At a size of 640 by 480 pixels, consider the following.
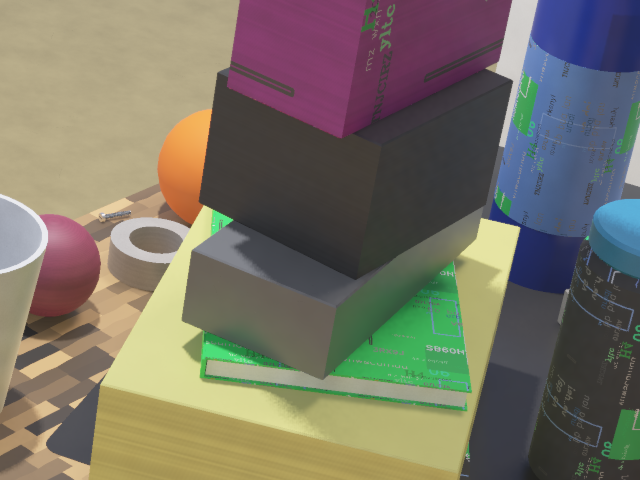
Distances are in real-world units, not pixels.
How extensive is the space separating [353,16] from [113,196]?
5.821 ft

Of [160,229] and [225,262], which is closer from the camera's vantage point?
[225,262]

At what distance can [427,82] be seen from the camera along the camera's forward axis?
3.089 ft

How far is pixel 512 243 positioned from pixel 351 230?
19.8 centimetres

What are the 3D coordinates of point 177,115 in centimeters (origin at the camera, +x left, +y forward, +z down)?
(20.1, 286.0, -17.6)

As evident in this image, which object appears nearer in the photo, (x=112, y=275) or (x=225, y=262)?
(x=225, y=262)

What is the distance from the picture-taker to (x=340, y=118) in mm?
890

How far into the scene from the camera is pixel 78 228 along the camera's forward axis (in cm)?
111.0

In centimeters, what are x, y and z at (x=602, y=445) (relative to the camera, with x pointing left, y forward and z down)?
(-14.3, 102.1, 10.4)

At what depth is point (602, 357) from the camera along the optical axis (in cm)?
100.1

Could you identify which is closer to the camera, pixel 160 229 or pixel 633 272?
pixel 633 272

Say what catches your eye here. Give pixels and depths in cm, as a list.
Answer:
- box [356,174]: 90.9 cm

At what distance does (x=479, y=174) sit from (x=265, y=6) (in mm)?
160

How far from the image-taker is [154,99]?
113.92 inches

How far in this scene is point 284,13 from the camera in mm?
890

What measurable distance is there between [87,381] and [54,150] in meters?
1.658

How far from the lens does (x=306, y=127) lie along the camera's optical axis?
917 mm

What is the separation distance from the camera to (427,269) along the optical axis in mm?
1009
